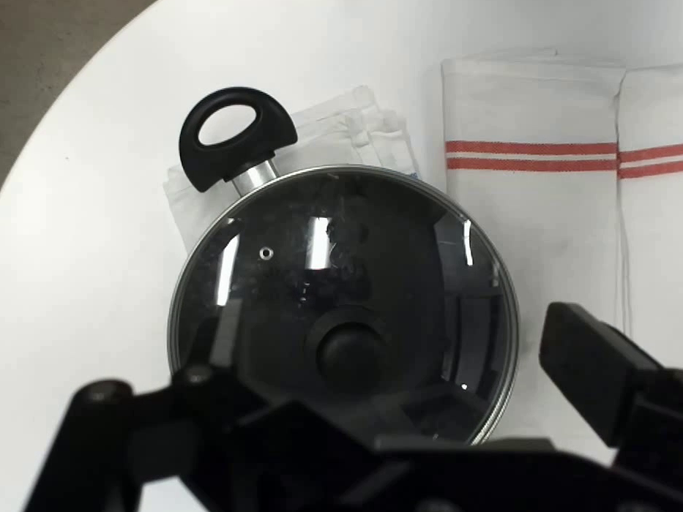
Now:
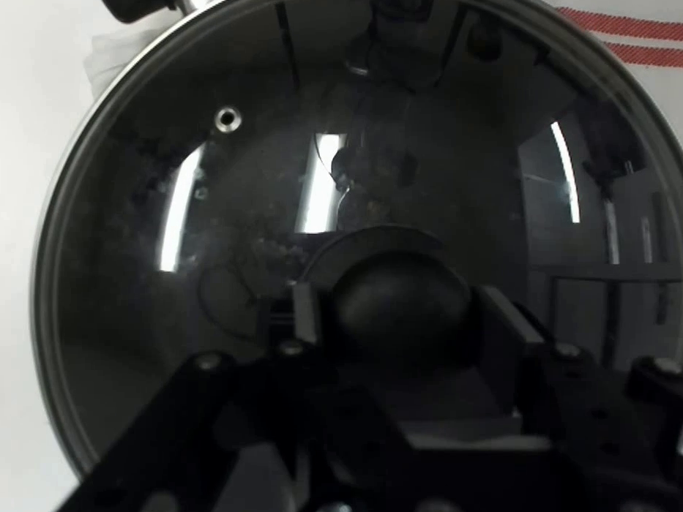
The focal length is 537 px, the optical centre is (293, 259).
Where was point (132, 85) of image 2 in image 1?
[209, 230]
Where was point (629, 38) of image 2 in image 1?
[502, 155]
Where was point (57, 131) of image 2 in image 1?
[142, 224]
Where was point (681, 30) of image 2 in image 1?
[534, 148]
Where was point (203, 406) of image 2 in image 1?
on the gripper
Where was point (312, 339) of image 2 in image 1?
on the gripper
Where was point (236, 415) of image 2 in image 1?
on the gripper
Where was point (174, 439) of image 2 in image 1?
on the gripper
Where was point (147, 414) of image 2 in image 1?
on the gripper
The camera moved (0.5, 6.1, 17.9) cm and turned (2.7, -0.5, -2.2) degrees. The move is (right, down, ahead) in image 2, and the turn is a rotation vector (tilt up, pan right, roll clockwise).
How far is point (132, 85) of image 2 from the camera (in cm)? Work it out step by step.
Same point in image 1: (209, 230)
Lens distortion: small
Corrected for the turn = (209, 230) rotated by (-2.7, 0.5, 2.2) degrees = (215, 252)
Disparity in y = 252 - 85 = 167 px
Pixels from centre = 252 - 259 = -7 px
Depth = (focal length * move down - pixels from centre * move ahead) / disparity = (537 * 6.1 - (-7) * 17.9) / 167 = (3275.7 - (-125.3)) / 167 = 3401 / 167 = 20.4 cm
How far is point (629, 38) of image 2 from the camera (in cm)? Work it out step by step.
Same point in image 1: (502, 155)
Lens distortion: small
Corrected for the turn = (502, 155) rotated by (-2.7, 0.5, 2.2) degrees = (509, 189)
Disparity in y = 189 - 38 = 151 px
Pixels from centre = 189 - 259 = -70 px
Depth = (focal length * move down - pixels from centre * move ahead) / disparity = (537 * 6.1 - (-70) * 17.9) / 151 = (3275.7 - (-1253)) / 151 = 4528.7 / 151 = 30.0 cm
